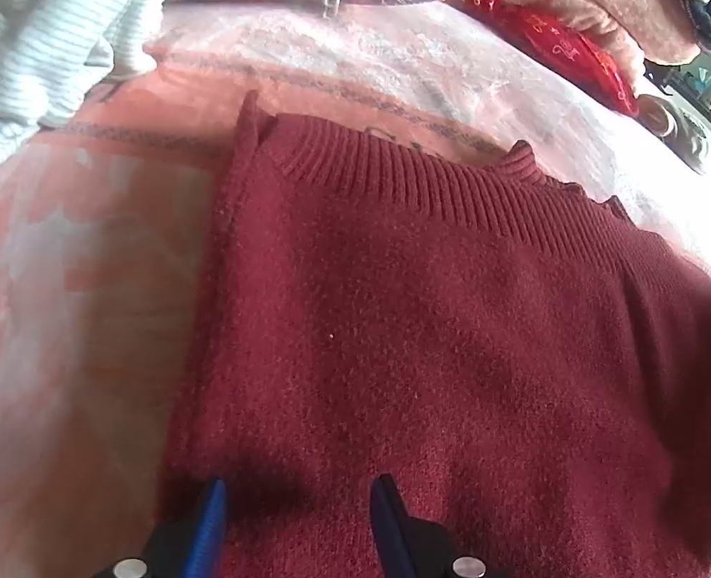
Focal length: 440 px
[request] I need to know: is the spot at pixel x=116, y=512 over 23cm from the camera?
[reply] Nope
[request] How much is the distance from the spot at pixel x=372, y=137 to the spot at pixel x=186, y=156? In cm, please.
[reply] 10.5cm
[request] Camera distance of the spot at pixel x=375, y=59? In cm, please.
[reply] 35.5cm
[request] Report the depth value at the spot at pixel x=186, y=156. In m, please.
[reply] 0.233m
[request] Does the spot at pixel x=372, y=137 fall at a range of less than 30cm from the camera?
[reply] Yep
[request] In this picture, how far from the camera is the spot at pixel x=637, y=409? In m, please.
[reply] 0.189m
